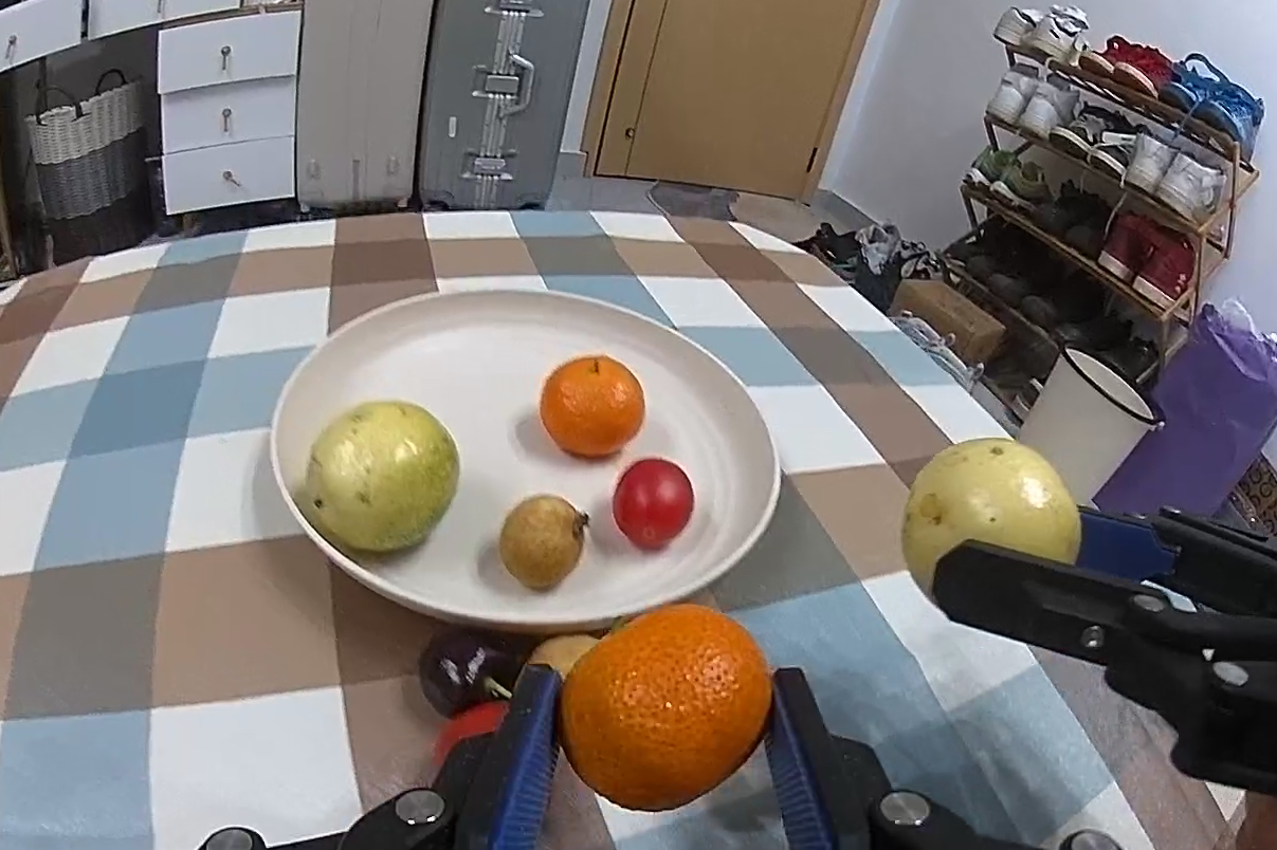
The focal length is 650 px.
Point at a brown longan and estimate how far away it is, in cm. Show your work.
Pixel: (543, 542)
Edges: (509, 573), (575, 507)
Size in the image = sqrt((575 - 509)^2 + (573 - 507)^2) = 93 px
True size ≈ 3.1 cm
Distance from the camera = focal length * true size / size in the image = 650 * 3.1 / 93 = 21.7 cm
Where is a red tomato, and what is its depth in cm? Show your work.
Pixel: (654, 503)
Edges: (621, 533), (684, 470)
Size in the image = sqrt((684 - 621)^2 + (533 - 470)^2) = 89 px
True size ≈ 3.3 cm
Distance from the camera = focal length * true size / size in the image = 650 * 3.3 / 89 = 24.1 cm
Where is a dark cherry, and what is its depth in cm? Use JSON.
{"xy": [460, 672], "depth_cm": 17.7}
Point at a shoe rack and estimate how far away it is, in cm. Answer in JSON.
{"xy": [1114, 160], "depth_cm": 106.3}
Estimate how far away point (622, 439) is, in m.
0.28
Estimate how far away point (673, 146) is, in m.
2.45
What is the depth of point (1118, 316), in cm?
134.0
